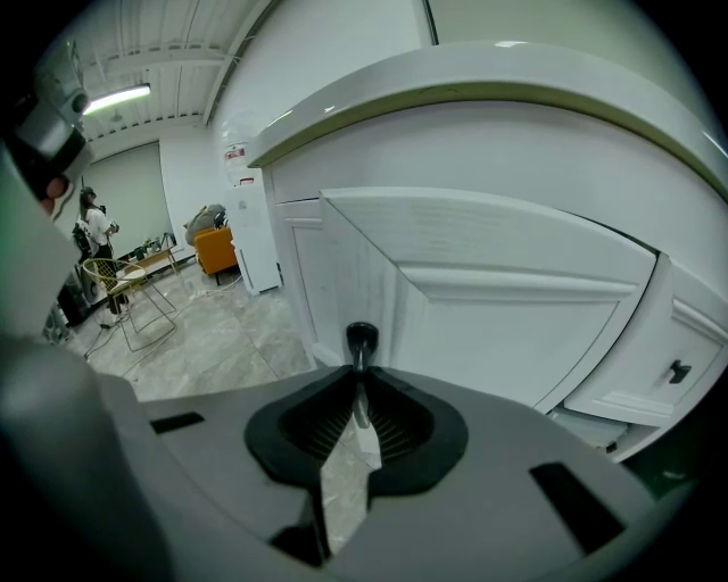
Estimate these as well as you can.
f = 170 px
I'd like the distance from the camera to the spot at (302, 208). 29.4 centimetres
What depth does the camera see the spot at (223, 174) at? 95.5 centimetres
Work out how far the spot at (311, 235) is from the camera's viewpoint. 31.5 centimetres
